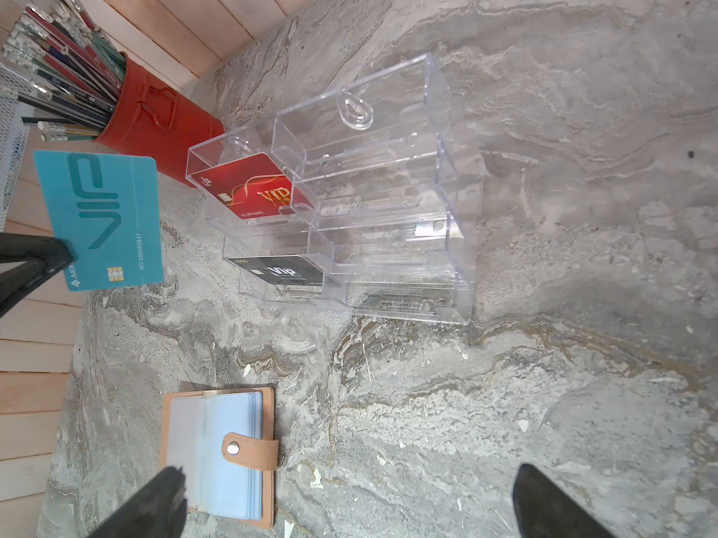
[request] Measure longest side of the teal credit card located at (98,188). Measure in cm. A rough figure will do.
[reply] 8 centimeters
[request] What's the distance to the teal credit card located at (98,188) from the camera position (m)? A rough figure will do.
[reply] 0.19 meters
